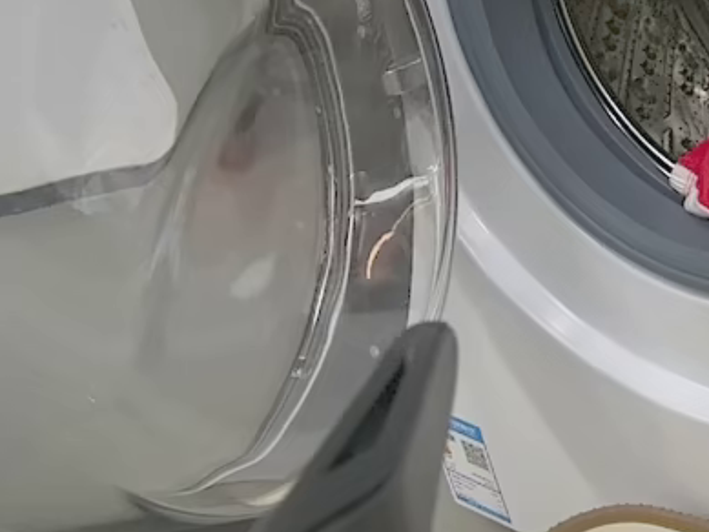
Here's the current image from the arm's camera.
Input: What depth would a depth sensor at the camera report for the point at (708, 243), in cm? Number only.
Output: 49.3
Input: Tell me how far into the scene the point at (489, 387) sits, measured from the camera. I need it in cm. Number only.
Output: 67.1
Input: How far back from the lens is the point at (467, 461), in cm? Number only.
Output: 75.3
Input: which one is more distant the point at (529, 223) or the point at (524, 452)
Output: point at (524, 452)
